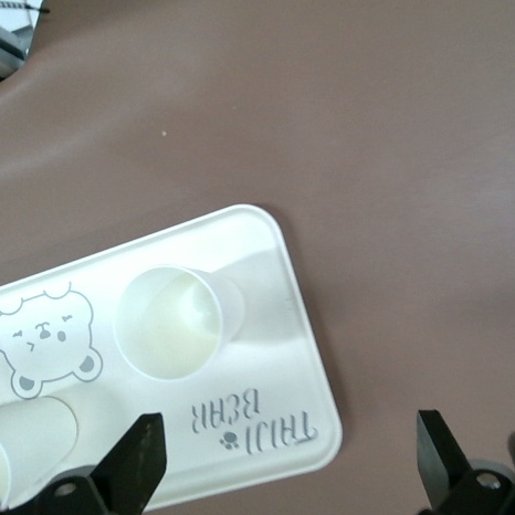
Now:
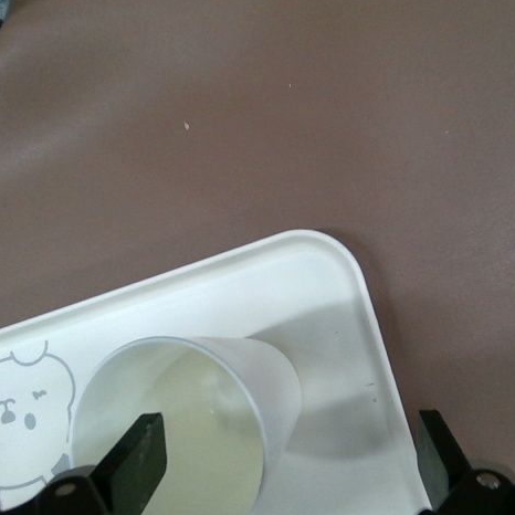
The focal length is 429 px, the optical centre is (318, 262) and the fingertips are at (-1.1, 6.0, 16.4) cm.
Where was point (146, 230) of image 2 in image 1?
[138, 205]
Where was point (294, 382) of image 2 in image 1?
[241, 300]
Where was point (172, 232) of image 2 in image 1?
[156, 206]
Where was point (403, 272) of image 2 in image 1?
[307, 230]
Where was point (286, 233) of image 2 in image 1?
[233, 207]
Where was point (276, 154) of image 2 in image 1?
[226, 154]
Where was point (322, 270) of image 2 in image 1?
[256, 230]
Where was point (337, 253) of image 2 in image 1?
[265, 219]
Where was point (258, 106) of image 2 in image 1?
[213, 121]
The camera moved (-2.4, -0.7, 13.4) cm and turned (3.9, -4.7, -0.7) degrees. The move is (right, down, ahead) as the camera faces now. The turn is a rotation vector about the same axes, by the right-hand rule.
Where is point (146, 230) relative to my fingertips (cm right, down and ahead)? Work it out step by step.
In image 1: (138, 205)
Lens distortion: small
With the camera's turn undone = (138, 205) rotated by (-3.9, 4.7, 0.7) degrees = (180, 234)
Parallax in x = 180 - 146 = 34 px
Pixels from centre = 180 - 318 = -138 px
Depth = (focal length * move right - pixels from centre * move ahead) / parallax = (429 * (-2.4) - (-138) * 13.4) / 34 = (-1029.6 - (-1849.2)) / 34 = 819.6 / 34 = 24.1 cm
Right of the camera = (x - centre x) * depth / focal length = (146 - 318) * 24.1 / 429 = -9.7 cm
Down from the camera = (y - centre y) * depth / focal length = (230 - 262) * 24.1 / 429 = -1.8 cm
From the fingertips = (right, down, depth) - fingertips = (-9.7, -1.8, 24.1) - (-1.1, 6.0, 16.4) = (-8.6, -7.8, 7.7) cm
Would the fingertips close on that exact spot? no
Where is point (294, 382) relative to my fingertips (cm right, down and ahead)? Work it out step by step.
In image 1: (241, 300)
Lens distortion: small
With the camera's turn undone = (241, 300) rotated by (-3.9, 4.7, 0.7) degrees = (276, 328)
Parallax in y = 328 - 382 = -54 px
Pixels from centre = 328 - 262 = 66 px
Depth = (focal length * move down - pixels from centre * move ahead) / parallax = (429 * (-0.7) - 66 * 13.4) / (-54) = (-300.3 - 884.4) / (-54) = -1184.7 / (-54) = 21.9 cm
Right of the camera = (x - centre x) * depth / focal length = (294 - 318) * 21.9 / 429 = -1.2 cm
Down from the camera = (y - centre y) * depth / focal length = (382 - 262) * 21.9 / 429 = 6.1 cm
From the fingertips = (right, down, depth) - fingertips = (-1.2, 6.1, 21.9) - (-1.1, 6.0, 16.4) = (-0.1, 0.1, 5.5) cm
Would the fingertips close on that exact spot? no
